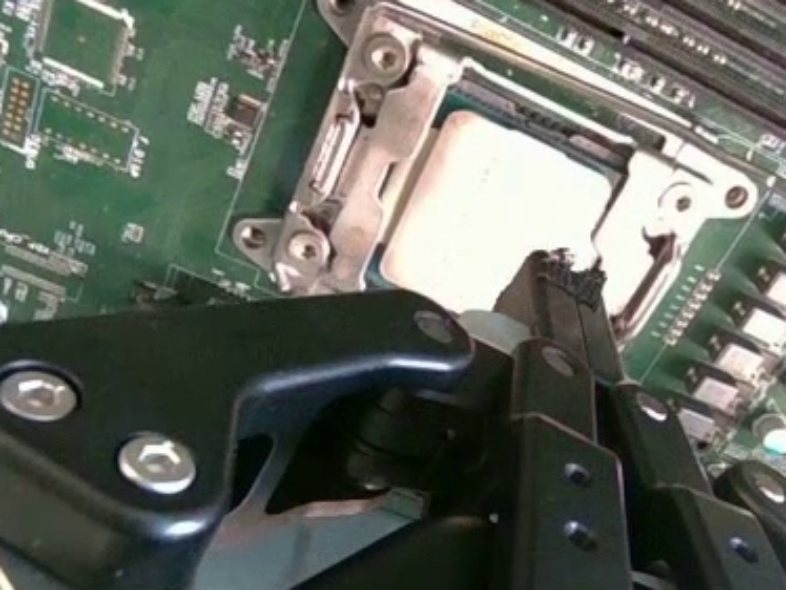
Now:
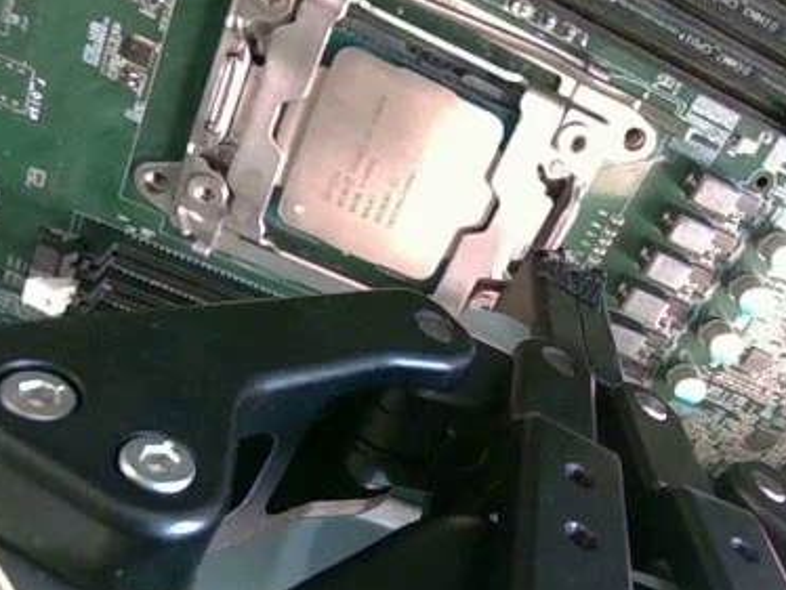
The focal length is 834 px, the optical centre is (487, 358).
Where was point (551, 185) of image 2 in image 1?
[652, 243]
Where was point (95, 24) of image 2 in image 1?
[202, 84]
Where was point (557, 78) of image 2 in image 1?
[662, 138]
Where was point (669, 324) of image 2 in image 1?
[758, 375]
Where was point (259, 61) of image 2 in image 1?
[368, 123]
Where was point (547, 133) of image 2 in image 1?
[653, 192]
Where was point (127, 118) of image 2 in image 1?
[228, 175]
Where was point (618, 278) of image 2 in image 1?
[711, 329]
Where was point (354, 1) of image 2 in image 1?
[468, 64]
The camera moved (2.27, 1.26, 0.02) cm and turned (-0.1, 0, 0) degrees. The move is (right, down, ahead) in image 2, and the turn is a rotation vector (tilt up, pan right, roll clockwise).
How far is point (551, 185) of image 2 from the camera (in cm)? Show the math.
Match in image 1: (652, 243)
Lens distortion: small
Without the rotation = (652, 243) rotated by (0.1, 0, 0) degrees = (652, 242)
Parallax in x = 652 - 551 = 101 px
Pixels from centre = 652 - 487 = 165 px
Depth = (focal length × move right - pixels from centre × move ahead) / parallax = (834 × 2.27 - 165 × 0.02) / 101 = (1893.18 - 3.3) / 101 = 1889.88 / 101 = 18.7 cm
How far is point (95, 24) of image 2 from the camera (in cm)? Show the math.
Match in image 1: (202, 84)
Lens distortion: small
Without the rotation = (202, 84) rotated by (0.1, 0, 0) degrees = (202, 82)
Parallax in x = 202 - 95 = 107 px
Pixels from centre = 202 - 487 = -285 px
Depth = (focal length × move right - pixels from centre × move ahead) / parallax = (834 × 2.27 - (-285) × 0.02) / 107 = (1893.18 - (-5.7)) / 107 = 1898.88 / 107 = 17.7 cm
